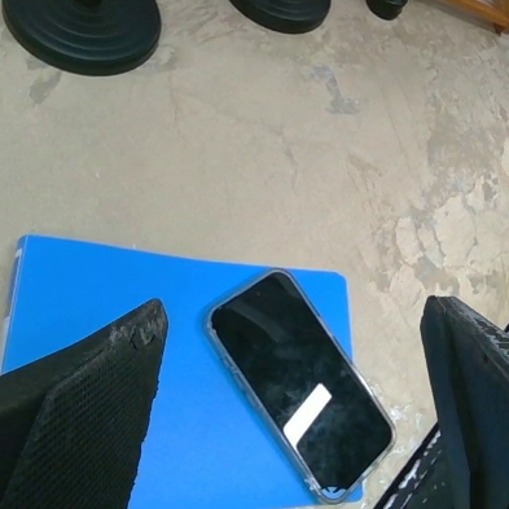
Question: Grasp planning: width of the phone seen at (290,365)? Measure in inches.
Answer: 2.8 inches

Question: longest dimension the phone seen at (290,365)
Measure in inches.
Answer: 5.8 inches

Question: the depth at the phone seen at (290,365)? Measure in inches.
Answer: 14.8 inches

